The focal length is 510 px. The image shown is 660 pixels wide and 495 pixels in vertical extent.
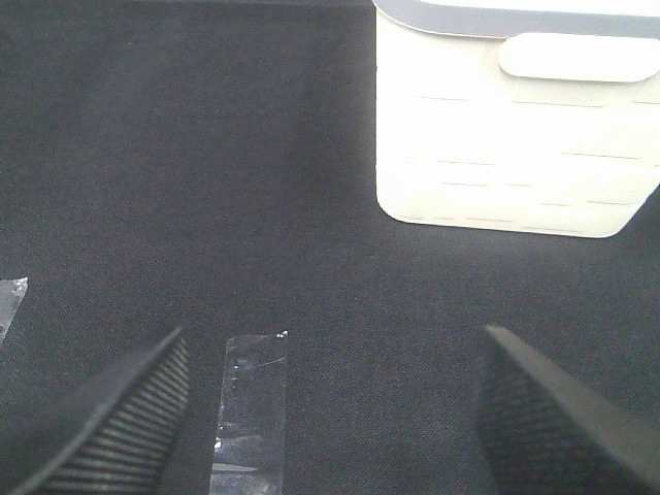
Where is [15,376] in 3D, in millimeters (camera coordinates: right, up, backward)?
(-219, -103, -364)

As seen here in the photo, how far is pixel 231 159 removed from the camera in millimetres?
505

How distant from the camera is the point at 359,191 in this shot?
48.1 centimetres

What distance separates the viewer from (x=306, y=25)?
658mm

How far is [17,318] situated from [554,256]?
1.409 feet

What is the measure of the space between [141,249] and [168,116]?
0.569 feet

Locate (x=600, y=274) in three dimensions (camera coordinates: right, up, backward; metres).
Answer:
(0.221, -0.037, -0.426)

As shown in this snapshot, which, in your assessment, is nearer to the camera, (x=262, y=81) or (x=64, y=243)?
(x=64, y=243)

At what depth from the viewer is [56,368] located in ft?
1.207

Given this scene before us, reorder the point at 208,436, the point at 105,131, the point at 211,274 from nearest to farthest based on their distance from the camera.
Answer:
the point at 208,436 → the point at 211,274 → the point at 105,131

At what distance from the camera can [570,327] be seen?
39.5 centimetres

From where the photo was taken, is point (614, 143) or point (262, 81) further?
point (262, 81)

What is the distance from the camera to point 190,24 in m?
0.654

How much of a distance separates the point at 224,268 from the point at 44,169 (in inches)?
8.39

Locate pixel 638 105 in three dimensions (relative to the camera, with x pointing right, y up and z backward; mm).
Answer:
(191, 77, -322)

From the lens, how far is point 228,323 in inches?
15.45

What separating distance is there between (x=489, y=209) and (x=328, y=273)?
143 millimetres

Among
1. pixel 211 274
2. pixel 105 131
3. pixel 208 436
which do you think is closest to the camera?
pixel 208 436

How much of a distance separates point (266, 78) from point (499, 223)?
0.309m

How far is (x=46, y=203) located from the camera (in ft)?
1.524

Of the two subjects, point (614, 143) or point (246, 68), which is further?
point (246, 68)

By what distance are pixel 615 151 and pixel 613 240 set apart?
0.121 metres

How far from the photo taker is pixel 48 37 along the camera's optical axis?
630mm
